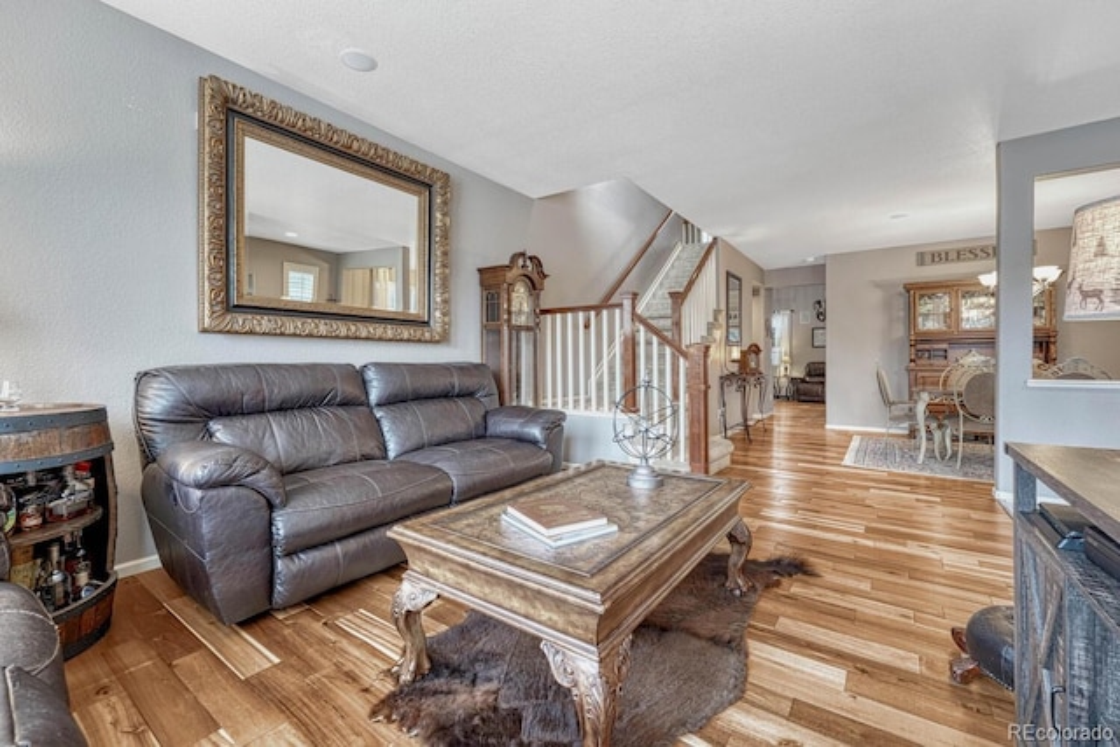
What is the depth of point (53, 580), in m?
1.617
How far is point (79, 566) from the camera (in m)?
1.693
